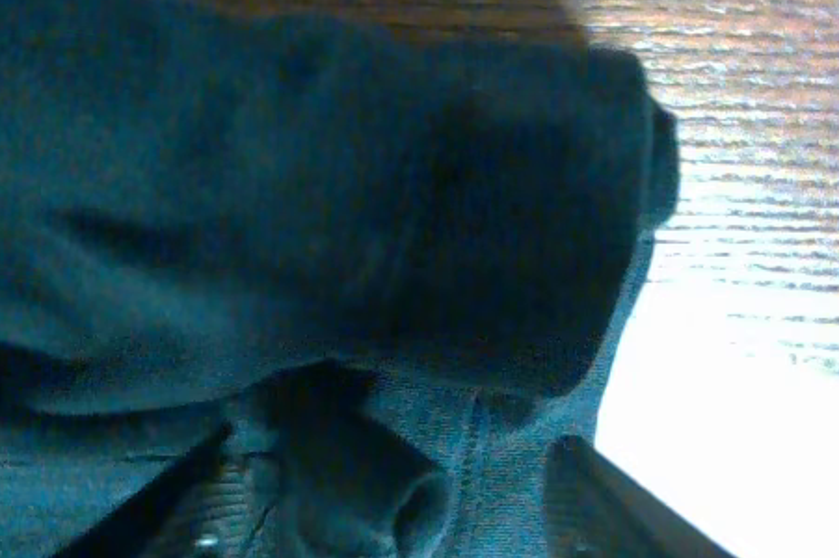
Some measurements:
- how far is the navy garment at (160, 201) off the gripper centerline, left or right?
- left 35 mm
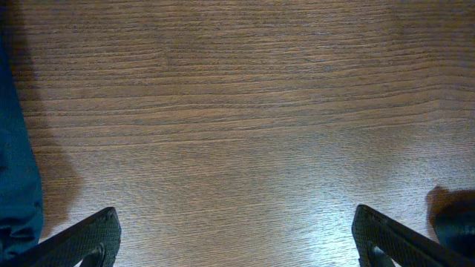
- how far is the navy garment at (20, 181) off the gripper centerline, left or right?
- left 133 mm
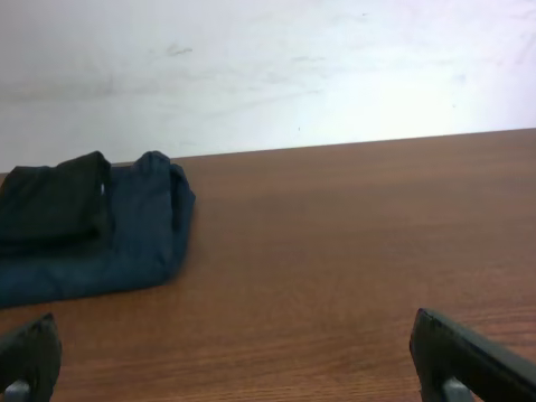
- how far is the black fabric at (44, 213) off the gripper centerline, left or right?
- left 201 mm
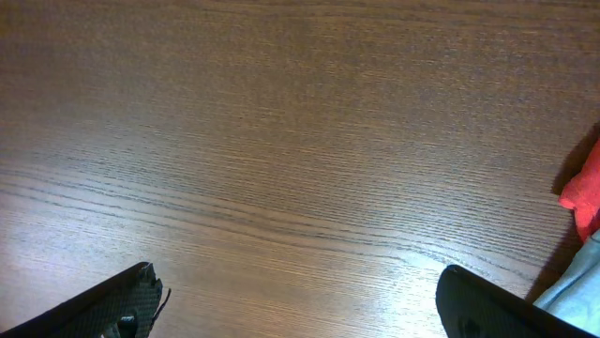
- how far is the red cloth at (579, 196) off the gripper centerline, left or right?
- right 180 mm
